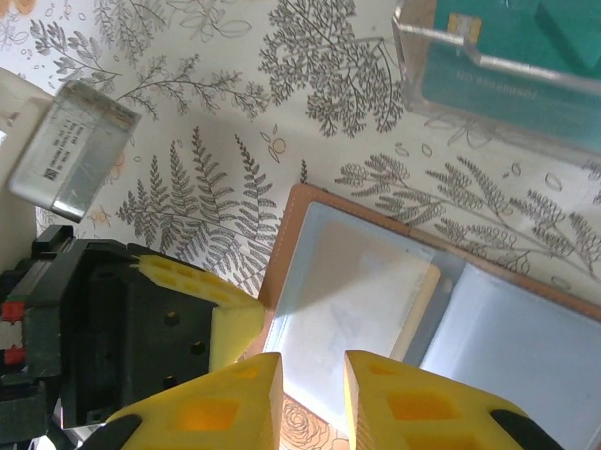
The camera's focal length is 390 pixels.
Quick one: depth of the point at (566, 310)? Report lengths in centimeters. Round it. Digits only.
14

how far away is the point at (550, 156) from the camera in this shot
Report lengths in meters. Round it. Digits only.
0.14

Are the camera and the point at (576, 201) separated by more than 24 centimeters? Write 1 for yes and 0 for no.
0

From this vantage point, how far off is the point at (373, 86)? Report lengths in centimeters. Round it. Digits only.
17

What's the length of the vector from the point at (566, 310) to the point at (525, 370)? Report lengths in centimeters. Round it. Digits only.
3

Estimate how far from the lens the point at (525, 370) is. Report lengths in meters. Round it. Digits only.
0.14

